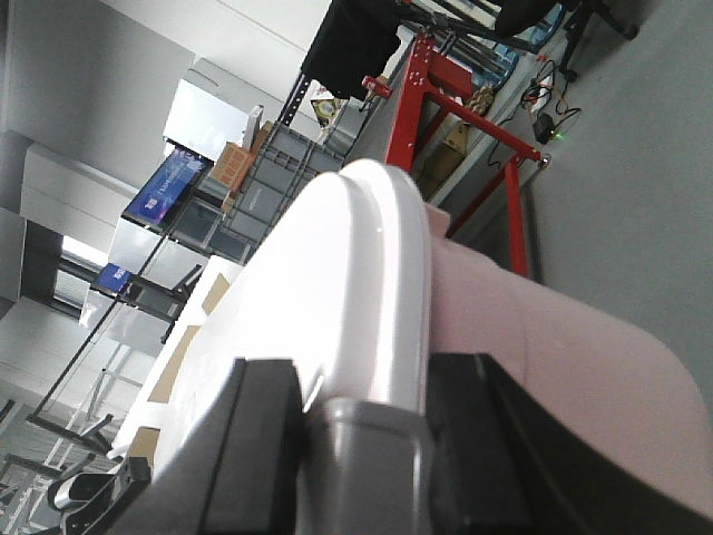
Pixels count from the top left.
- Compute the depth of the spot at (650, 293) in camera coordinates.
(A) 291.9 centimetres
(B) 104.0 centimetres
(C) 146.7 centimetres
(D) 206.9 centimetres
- C
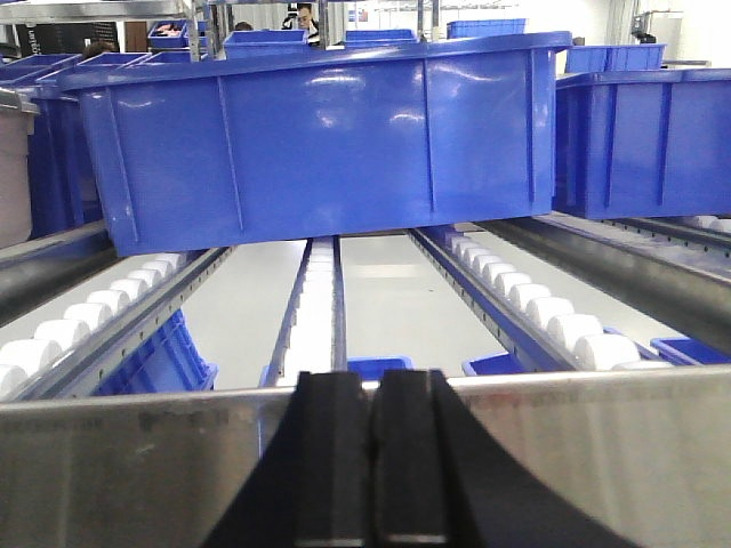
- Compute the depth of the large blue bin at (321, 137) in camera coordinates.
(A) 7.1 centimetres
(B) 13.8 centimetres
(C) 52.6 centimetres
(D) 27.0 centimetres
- C
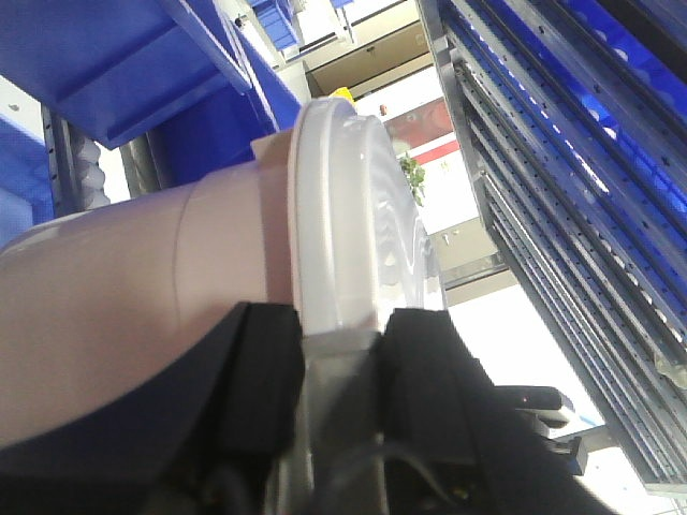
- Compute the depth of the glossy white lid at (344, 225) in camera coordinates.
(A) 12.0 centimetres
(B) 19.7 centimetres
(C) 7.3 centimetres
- A
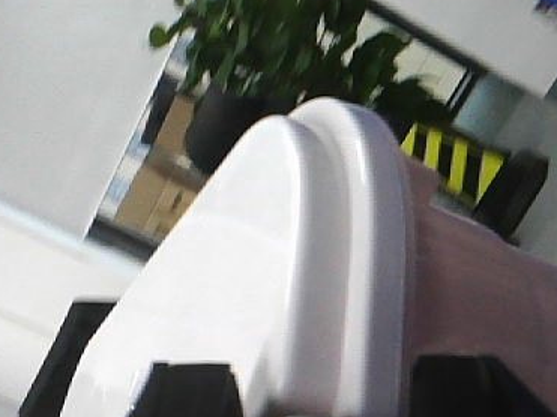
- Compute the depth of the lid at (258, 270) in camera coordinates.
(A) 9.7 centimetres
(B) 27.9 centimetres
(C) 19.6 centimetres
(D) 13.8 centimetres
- D
